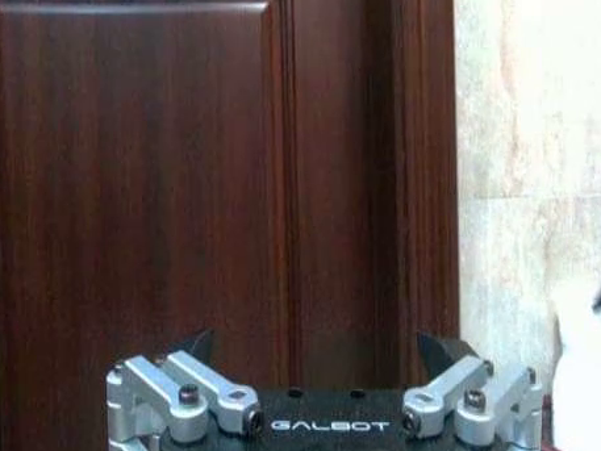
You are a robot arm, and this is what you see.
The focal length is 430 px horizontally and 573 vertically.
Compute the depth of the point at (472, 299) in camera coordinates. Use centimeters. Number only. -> 57.4
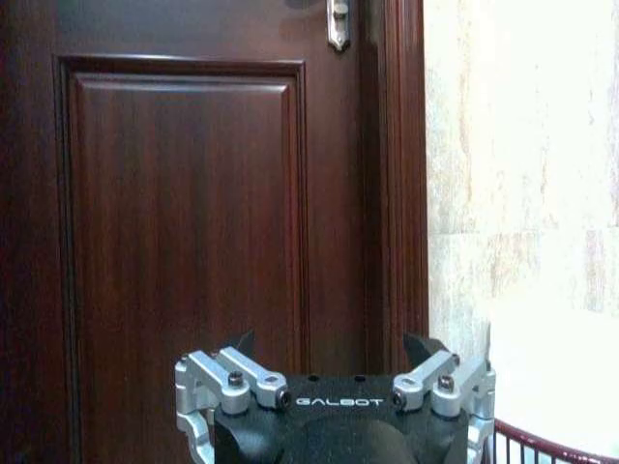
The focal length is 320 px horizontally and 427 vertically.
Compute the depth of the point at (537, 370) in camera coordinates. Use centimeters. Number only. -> 57.7
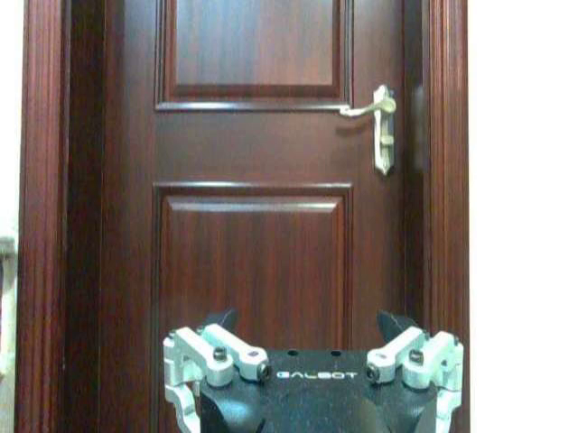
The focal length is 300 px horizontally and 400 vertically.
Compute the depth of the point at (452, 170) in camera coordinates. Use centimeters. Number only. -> 53.7
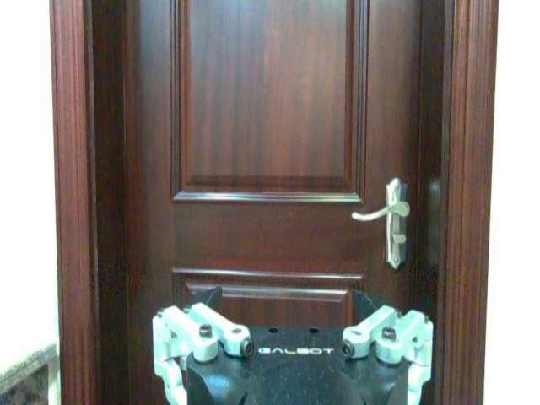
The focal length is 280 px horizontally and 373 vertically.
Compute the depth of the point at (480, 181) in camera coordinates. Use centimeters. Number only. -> 48.6
